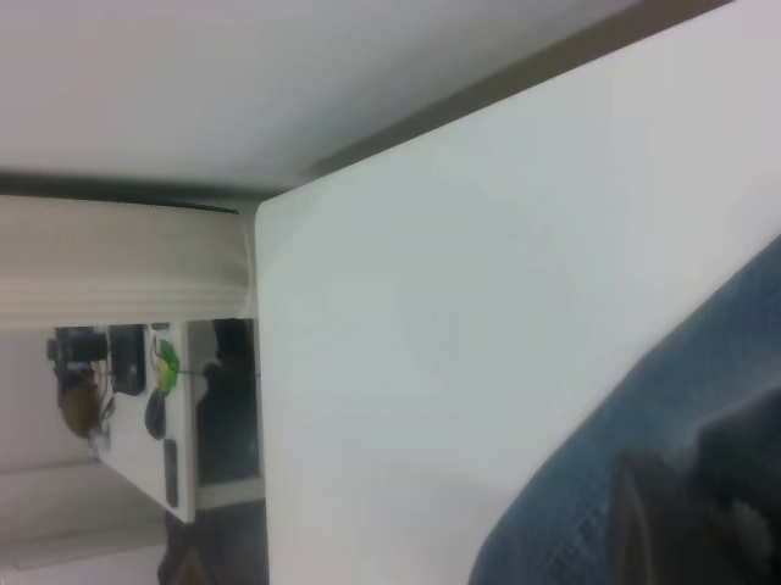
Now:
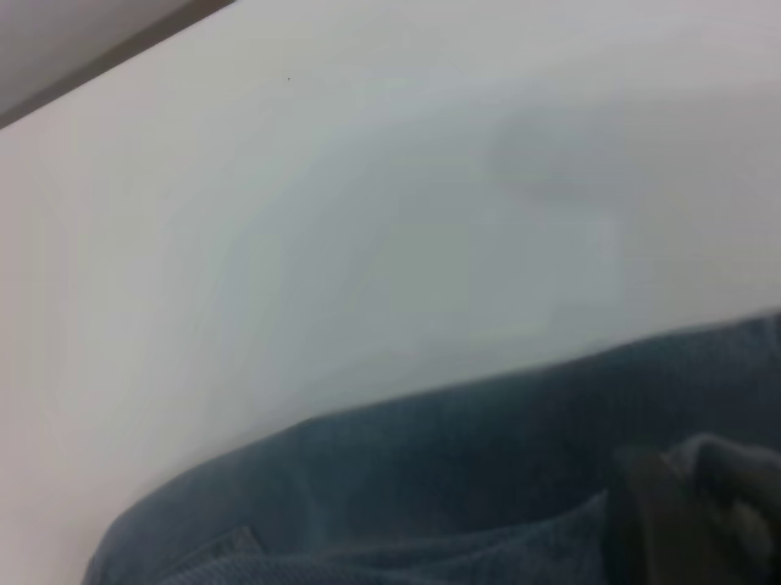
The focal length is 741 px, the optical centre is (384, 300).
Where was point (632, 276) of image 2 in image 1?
out of view
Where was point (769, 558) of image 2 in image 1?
on the gripper
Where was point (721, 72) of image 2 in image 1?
out of view
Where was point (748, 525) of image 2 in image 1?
on the gripper
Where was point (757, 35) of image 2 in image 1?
out of view
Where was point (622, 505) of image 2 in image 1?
on the gripper
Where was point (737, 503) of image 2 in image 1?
on the gripper
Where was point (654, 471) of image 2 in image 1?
on the gripper
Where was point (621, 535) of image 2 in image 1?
on the gripper
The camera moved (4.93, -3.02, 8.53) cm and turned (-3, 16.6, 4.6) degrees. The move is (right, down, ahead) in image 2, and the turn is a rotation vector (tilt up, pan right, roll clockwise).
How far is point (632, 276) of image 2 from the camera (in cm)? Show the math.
Same point in image 1: out of view, so can't triangulate
Depth ≈ 22.4 cm
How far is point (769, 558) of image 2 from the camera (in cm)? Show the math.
Same point in image 1: it moves with the camera, so can't triangulate
Depth ≈ 10.4 cm
